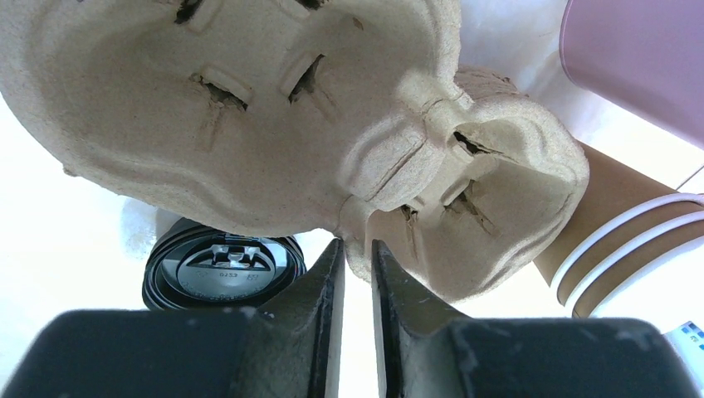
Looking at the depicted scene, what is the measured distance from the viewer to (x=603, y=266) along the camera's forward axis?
16.0 centimetres

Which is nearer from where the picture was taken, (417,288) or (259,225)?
(417,288)

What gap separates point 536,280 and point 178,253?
13.34 inches

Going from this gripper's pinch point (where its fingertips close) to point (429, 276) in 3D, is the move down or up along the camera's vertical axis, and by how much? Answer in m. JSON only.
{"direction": "down", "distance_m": 0.022}

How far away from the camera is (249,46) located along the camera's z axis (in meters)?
0.145

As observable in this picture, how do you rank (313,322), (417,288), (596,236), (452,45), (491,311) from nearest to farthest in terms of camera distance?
(313,322) → (417,288) → (452,45) → (596,236) → (491,311)

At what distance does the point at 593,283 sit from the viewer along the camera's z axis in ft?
0.539

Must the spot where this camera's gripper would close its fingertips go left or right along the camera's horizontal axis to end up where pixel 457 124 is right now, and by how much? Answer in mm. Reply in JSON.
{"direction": "right", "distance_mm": 36}

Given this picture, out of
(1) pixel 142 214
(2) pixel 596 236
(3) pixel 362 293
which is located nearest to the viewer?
(2) pixel 596 236

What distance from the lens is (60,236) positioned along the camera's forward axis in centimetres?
19.6

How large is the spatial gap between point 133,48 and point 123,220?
0.117 meters

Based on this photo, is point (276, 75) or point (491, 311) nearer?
point (276, 75)

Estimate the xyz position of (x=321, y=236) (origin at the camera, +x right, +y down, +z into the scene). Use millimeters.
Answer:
(-25, 26, 250)

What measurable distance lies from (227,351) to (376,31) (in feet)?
0.428

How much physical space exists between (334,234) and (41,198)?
0.512ft

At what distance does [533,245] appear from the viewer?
0.555 feet

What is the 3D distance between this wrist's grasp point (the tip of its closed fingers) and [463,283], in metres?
0.068

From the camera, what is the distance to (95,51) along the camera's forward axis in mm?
105

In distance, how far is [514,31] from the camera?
19.0 cm

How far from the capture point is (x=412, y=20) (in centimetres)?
12.0

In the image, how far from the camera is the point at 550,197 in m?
0.161

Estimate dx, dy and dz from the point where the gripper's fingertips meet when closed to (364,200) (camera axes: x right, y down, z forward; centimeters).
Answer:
(0.3, -1.9, -1.3)

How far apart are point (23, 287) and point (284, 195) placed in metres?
0.194

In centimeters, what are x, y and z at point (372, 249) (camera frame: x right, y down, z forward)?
(0.5, 1.8, 13.0)

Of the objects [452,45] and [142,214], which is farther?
[142,214]

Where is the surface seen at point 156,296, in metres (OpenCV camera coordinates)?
(-0.118, 0.057, 0.208)
